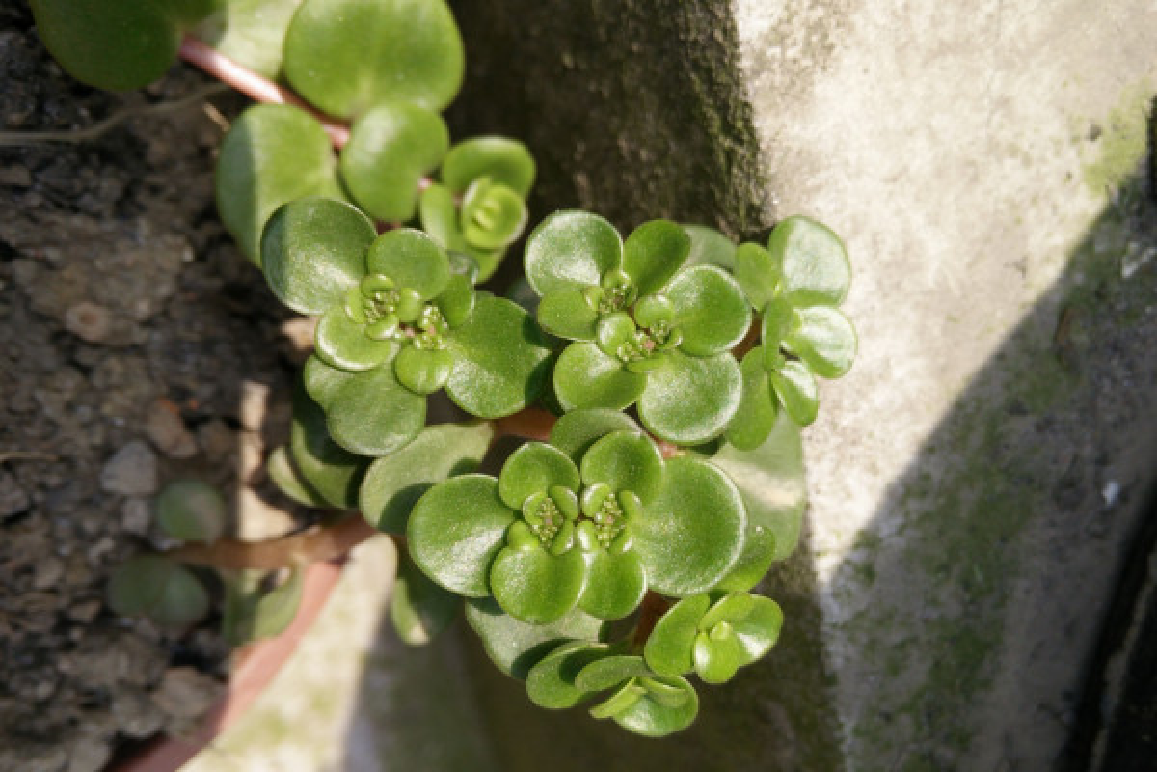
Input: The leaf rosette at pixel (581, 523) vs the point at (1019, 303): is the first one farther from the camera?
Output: No.
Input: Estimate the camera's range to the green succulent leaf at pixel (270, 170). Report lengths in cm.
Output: 17.1 cm.
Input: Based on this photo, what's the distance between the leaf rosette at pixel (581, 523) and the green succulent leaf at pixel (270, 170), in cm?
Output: It's about 6.6 cm.
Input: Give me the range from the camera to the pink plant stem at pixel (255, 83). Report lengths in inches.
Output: Somewhere near 7.0 in.
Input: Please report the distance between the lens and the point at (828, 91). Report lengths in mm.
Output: Looks like 165 mm.
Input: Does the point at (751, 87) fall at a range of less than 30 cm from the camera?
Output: Yes.
